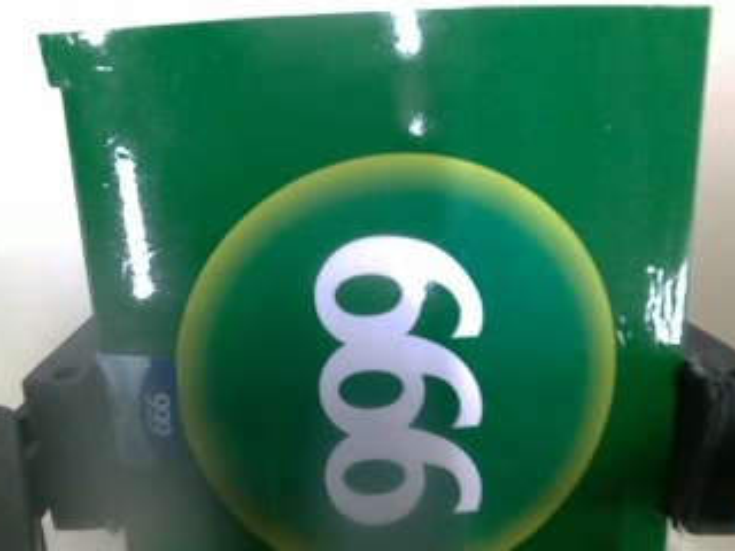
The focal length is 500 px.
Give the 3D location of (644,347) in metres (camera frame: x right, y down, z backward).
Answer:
(0.038, 0.010, -0.072)

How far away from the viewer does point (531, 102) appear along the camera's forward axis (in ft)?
0.21

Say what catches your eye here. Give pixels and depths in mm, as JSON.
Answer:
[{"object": "green box", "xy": [380, 320], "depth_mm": 66}]

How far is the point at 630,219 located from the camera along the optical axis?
6.7 centimetres

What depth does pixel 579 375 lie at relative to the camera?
0.07 metres

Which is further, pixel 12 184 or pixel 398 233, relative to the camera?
pixel 12 184

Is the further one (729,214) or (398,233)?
(729,214)

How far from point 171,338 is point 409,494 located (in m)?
0.04

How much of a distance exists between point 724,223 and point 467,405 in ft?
0.47

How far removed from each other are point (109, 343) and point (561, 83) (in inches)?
2.69

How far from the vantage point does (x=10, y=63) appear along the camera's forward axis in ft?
0.47

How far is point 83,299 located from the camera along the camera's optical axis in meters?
0.16

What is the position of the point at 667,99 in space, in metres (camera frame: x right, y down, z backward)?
(0.037, -0.022, -0.065)

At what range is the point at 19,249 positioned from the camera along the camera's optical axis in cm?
15.5

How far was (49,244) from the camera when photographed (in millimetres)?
156

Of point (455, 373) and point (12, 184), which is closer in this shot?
point (455, 373)

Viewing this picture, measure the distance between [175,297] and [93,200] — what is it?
0.02 m

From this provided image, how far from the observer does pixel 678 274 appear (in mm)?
70
